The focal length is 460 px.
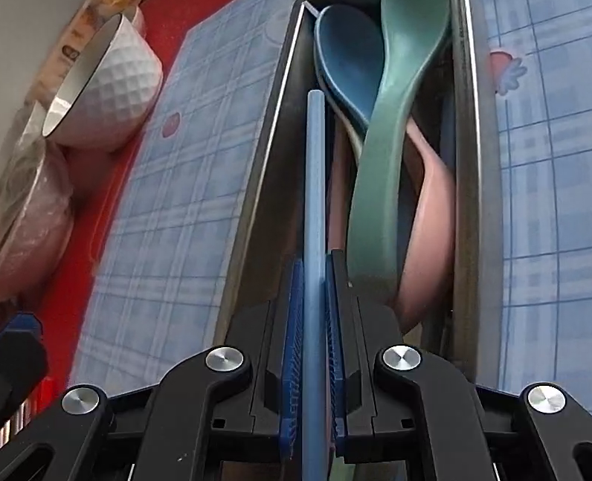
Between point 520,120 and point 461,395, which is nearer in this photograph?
point 461,395

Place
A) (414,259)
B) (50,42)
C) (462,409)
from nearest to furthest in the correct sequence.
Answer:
(462,409) < (414,259) < (50,42)

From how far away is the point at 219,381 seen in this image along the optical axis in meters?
0.078

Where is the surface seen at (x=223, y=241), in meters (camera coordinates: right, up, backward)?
(-0.039, -0.001, -0.250)

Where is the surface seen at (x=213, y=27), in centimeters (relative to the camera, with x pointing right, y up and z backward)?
(-7.8, 19.5, -38.8)

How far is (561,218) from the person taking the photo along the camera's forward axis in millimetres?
130

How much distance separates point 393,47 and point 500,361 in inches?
4.85

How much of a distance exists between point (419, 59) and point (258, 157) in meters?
0.074

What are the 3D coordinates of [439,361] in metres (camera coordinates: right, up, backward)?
(0.026, -0.023, -0.081)

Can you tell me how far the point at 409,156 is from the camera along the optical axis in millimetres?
140

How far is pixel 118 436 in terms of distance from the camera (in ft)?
0.235

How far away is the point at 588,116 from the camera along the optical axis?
0.431 ft

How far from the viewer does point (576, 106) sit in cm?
13.6

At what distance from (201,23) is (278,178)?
311 mm

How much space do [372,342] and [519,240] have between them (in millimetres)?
78

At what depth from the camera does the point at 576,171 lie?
13.0 centimetres

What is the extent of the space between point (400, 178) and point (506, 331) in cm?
5.9

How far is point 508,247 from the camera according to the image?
141 mm

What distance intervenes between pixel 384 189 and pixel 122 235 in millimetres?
266

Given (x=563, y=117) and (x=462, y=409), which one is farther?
(x=563, y=117)

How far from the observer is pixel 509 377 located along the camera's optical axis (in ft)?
0.412

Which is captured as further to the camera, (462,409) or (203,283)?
(203,283)

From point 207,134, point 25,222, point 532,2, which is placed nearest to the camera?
point 532,2
